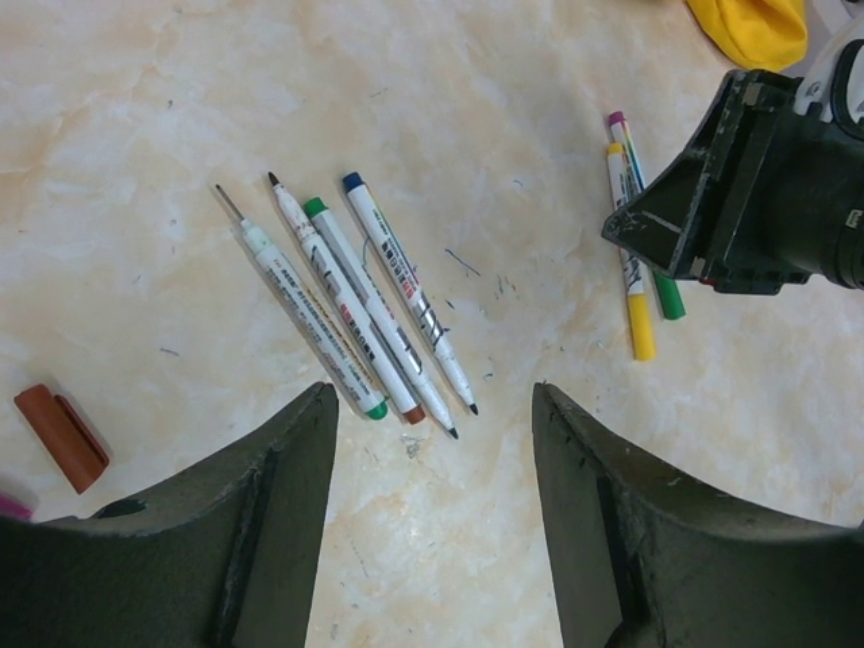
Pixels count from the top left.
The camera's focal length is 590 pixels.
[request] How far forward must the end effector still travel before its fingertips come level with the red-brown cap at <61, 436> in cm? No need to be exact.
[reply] Approx. 2 cm
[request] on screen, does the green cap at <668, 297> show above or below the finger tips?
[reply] Above
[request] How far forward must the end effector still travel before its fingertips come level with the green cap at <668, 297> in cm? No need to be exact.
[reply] Approx. 18 cm
